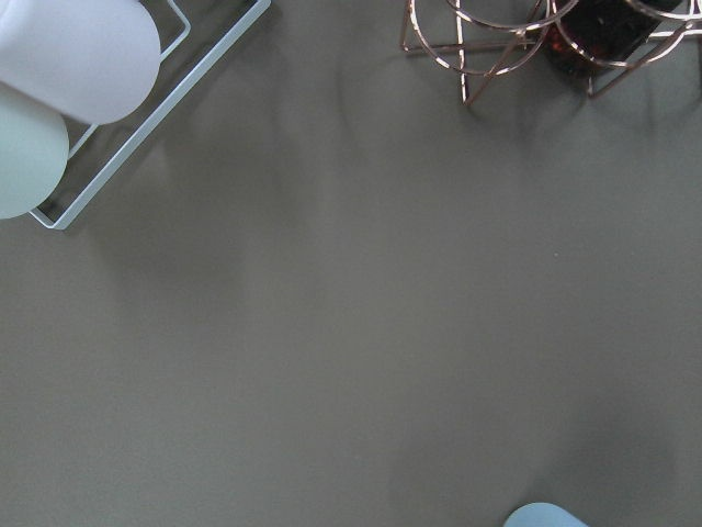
Looking through the camera, the spot at [26, 126] is about 256 mm away.
Looking through the camera, the spot at [206, 346] is about 368 mm away.
Looking through the camera, the spot at [45, 76] is about 237 mm away.
